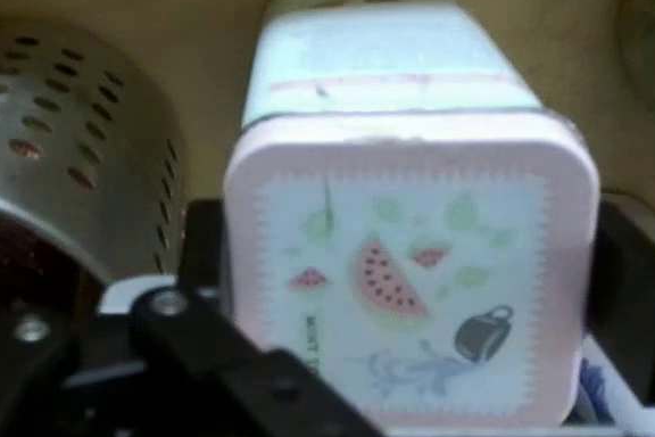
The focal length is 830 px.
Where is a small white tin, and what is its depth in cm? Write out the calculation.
Location: (413, 180)
Edge pixels: (226, 210), (596, 210)
Size in the image = 596 - 226 = 370 px
Physical size ≈ 6.3 cm
Depth = focal length × physical size / size in the image = 830 × 6.3 / 370 = 14.1 cm
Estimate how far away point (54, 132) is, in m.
0.21
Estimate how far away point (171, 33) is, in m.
0.29
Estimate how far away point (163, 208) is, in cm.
24.1
